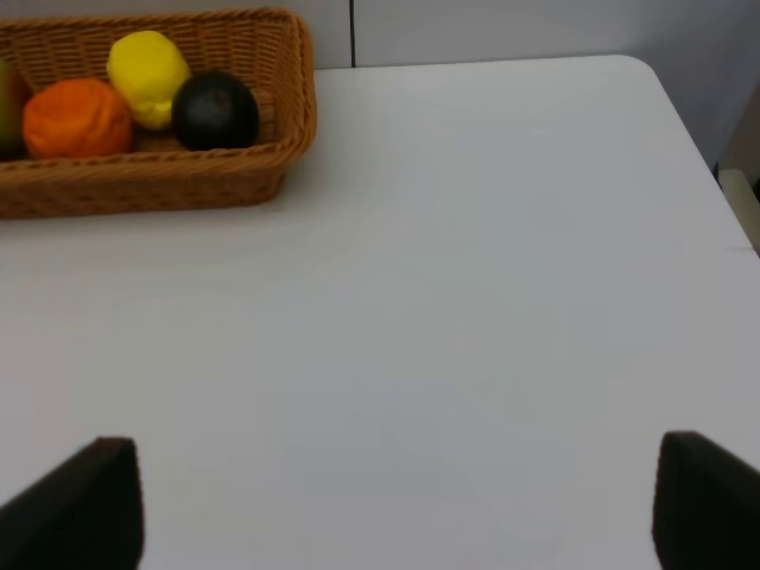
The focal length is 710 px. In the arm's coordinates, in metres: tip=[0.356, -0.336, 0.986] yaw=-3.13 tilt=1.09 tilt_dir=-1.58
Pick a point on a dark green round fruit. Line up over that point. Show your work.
Dark green round fruit: at (215, 109)
Spot straight below the gripper: below the image
Gap right in the image ≈ -0.113 m
Gap up in the image ≈ 0.374 m
Image right, in the arm's axes = (cos(yaw), sin(yaw)) = (cos(-3.13), sin(-3.13)) = (-1.000, -0.012)
Image up, in the arm's axes = (-sin(yaw), cos(yaw)) = (0.012, -1.000)
Move = gap right × image right + gap up × image up = -0.113 × (-1.000, -0.012) + 0.374 × (0.012, -1.000) = (0.117, -0.373) m
New position = tip + move = (0.356, -0.336) + (0.117, -0.373) = (0.473, -0.709) m
Length of the move = √(0.117² + (-0.373)²) = 0.391 m
Lined up already (within 0.02 m)? 0.391 ≥ 0.02, so no
